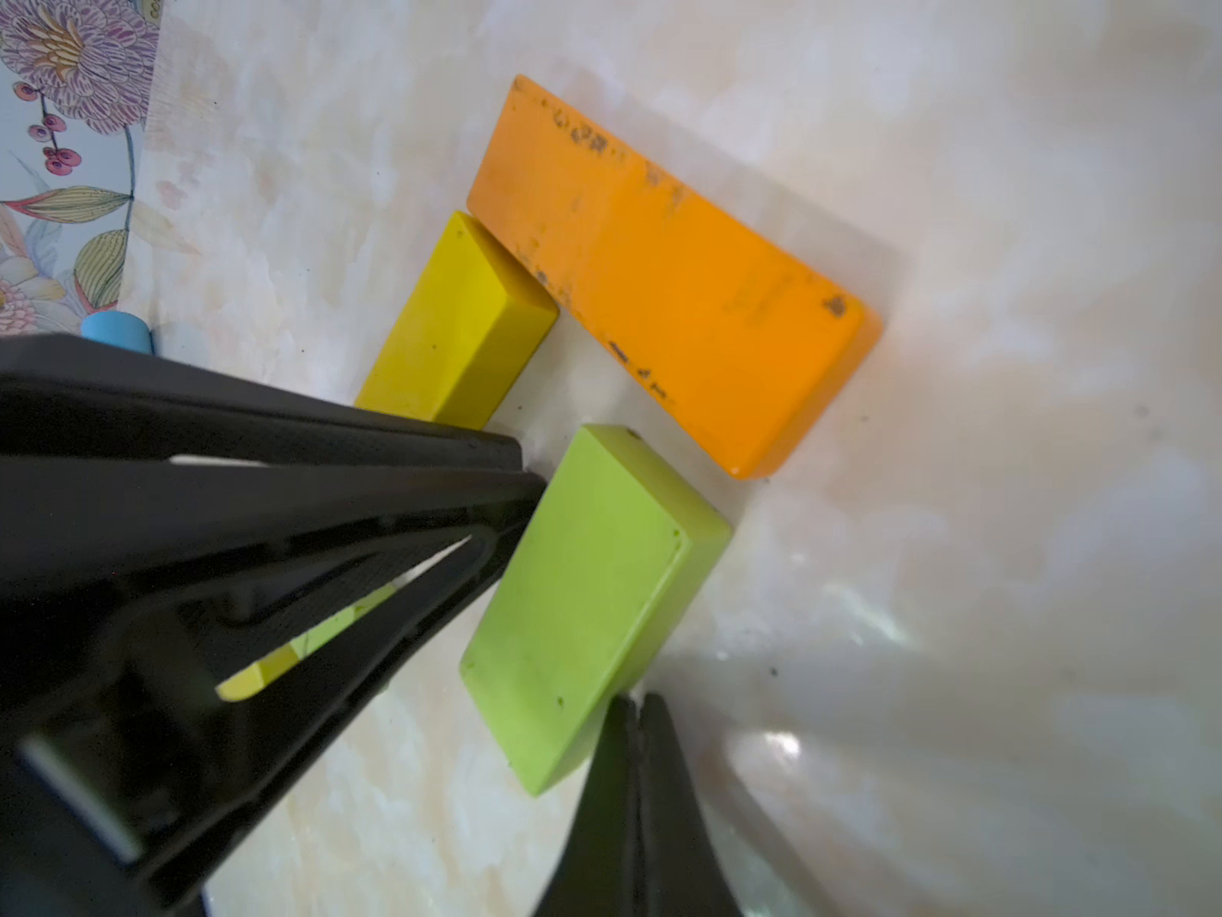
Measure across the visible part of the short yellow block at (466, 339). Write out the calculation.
Actual span ~ 3.4 cm
Edge pixels: (404, 306), (522, 369)
Span in pixels = sqrt((522 - 404)**2 + (369 - 306)**2) = 134 px
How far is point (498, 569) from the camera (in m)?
0.109
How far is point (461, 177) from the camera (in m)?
0.141
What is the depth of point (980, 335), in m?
0.070
